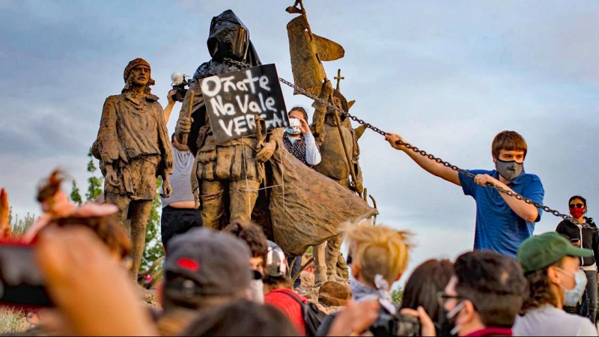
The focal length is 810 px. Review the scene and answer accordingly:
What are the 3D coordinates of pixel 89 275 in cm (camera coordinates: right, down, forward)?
(-39, 20, 148)

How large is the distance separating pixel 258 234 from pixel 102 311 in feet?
8.32

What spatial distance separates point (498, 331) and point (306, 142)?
7.82 m

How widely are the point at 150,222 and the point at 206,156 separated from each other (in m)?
23.0

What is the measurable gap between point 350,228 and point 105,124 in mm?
6225

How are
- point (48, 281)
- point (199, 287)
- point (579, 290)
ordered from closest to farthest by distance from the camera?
1. point (48, 281)
2. point (199, 287)
3. point (579, 290)

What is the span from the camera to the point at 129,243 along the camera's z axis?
8.55ft

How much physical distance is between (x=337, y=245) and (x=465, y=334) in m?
9.37

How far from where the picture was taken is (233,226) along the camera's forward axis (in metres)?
4.09

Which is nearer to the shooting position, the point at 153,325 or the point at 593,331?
the point at 153,325

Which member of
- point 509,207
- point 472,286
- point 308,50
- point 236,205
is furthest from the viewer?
point 308,50

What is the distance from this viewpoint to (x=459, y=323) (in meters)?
3.00

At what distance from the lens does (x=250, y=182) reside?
898cm

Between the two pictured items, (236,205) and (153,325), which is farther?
(236,205)

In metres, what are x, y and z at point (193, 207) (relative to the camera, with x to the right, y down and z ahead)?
(-1.27, 0.47, 9.65)

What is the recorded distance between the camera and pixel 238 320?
6.42 feet

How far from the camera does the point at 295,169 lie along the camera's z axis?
949 centimetres

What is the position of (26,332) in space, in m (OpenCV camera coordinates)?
(-1.09, 0.66, 3.23)

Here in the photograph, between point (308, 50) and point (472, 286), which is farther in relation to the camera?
point (308, 50)

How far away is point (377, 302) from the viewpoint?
10.3 feet

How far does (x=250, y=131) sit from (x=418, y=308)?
5504 mm

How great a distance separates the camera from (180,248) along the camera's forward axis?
2.37 m

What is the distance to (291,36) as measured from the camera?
496 inches
